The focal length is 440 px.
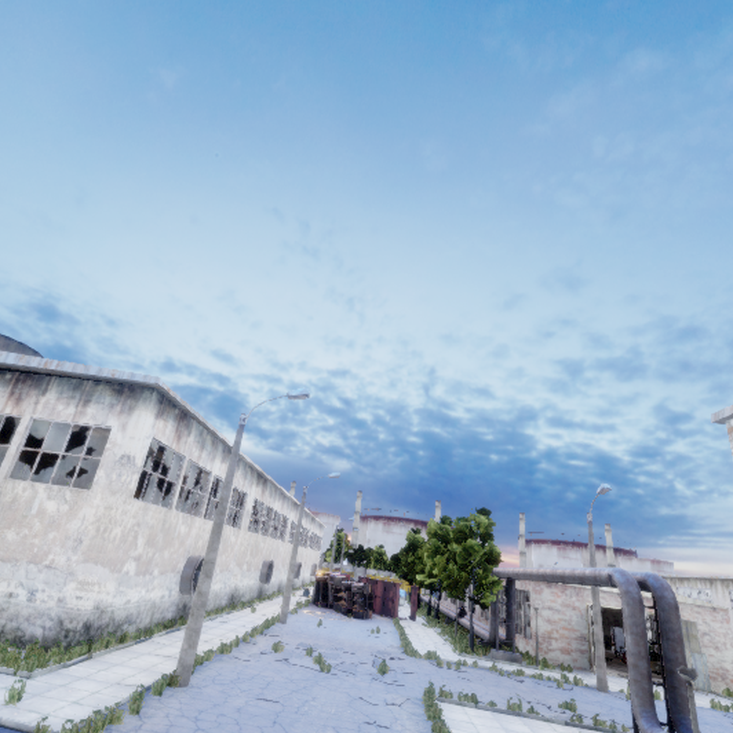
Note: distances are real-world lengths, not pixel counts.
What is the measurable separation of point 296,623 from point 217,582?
20.7 feet

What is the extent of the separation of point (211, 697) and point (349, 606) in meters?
28.8

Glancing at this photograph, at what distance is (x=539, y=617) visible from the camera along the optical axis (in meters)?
30.7

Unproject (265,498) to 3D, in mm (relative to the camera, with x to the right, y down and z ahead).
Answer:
(-9074, 11729, 37962)

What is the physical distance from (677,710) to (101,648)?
1902 centimetres

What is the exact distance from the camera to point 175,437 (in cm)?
2043

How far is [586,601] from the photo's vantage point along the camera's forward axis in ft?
102

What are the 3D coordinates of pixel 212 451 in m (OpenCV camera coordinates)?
(-9.11, 5.07, 25.16)

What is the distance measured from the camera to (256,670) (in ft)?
53.9

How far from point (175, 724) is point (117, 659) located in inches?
242

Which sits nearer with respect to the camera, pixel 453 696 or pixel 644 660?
pixel 644 660

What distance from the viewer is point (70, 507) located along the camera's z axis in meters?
16.1

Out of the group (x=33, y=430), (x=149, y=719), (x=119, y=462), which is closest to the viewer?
(x=149, y=719)

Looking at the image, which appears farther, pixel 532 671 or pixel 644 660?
pixel 532 671

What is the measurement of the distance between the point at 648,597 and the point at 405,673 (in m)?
20.8

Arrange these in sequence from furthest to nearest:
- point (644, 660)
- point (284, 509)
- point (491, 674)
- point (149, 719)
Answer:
1. point (284, 509)
2. point (491, 674)
3. point (644, 660)
4. point (149, 719)

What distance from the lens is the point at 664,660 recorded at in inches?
539

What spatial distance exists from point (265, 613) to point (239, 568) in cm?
373

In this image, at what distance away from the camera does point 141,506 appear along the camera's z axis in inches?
705

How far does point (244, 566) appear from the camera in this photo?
33.7 m

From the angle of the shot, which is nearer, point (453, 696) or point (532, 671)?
point (453, 696)

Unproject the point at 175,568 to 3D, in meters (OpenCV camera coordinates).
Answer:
(-9.83, 10.40, 21.67)

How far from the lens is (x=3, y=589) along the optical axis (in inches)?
589
